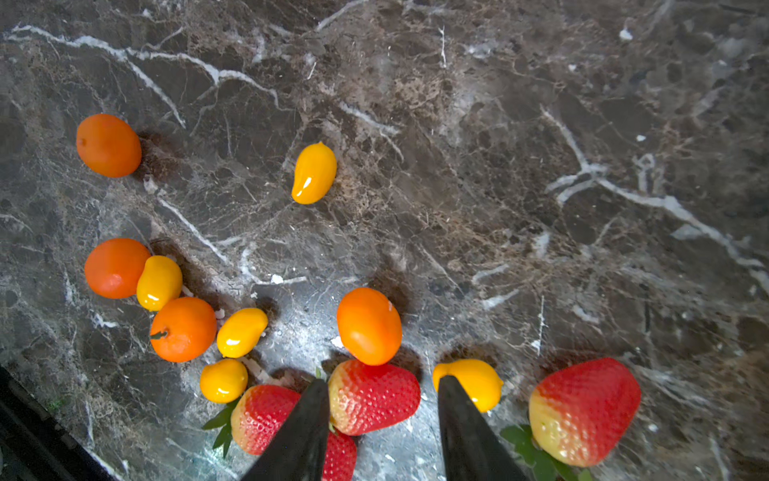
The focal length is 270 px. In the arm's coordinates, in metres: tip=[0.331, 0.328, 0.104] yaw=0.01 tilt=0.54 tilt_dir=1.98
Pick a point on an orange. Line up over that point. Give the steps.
Orange: pixel (367, 314)
Going straight down, the gripper lands at: (412, 321)
Gap right in the picture ≈ -0.022 m
Gap up in the picture ≈ 0.011 m
Picture right, in the arm's axes = (cos(yaw), sin(yaw)) = (cos(0.01), sin(0.01)) = (1.000, 0.010)
Picture up, in the arm's axes = (-sin(yaw), cos(yaw)) = (-0.010, 1.000)
Move = gap right × picture right + gap up × picture up = -0.022 × (1.000, 0.010) + 0.011 × (-0.010, 1.000) = (-0.022, 0.011) m
Target = tip + move = (0.331, 0.328) + (-0.022, 0.011) = (0.309, 0.339) m
Length of the move = √((-0.022)² + 0.011²) = 0.025 m
Already lined up (within 0.02 m)? 0.025 ≥ 0.02, so no
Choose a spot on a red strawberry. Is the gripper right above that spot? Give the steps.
Red strawberry: pixel (586, 399)
Going straight down, the gripper lands at: (412, 321)
Gap right in the picture ≈ 0.091 m
Gap up in the picture ≈ -0.026 m
Picture right, in the arm's axes = (cos(yaw), sin(yaw)) = (cos(0.01), sin(0.01)) = (1.000, 0.010)
Picture up, in the arm's axes = (-sin(yaw), cos(yaw)) = (-0.010, 1.000)
Move = gap right × picture right + gap up × picture up = 0.091 × (1.000, 0.010) + (-0.026) × (-0.010, 1.000) = (0.091, -0.025) m
Target = tip + move = (0.331, 0.328) + (0.091, -0.025) = (0.422, 0.303) m
Length of the move = √(0.091² + (-0.025)²) = 0.094 m
Lined up (within 0.02 m)? 0.094 ≥ 0.02, so no
